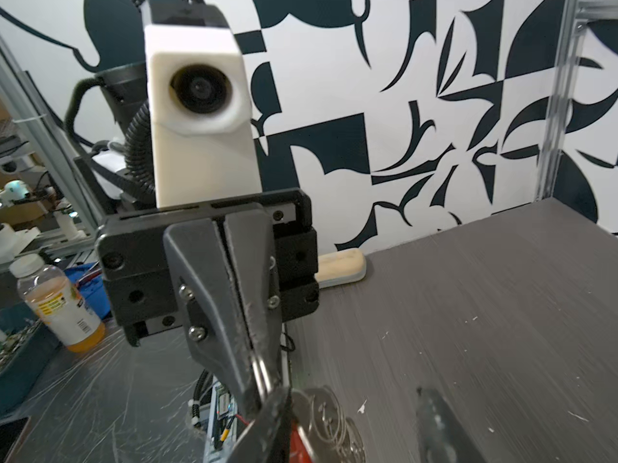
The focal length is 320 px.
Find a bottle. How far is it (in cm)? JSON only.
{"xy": [46, 289], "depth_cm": 58.5}
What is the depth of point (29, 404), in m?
0.566
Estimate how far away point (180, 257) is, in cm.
13.0
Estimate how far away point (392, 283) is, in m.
0.679
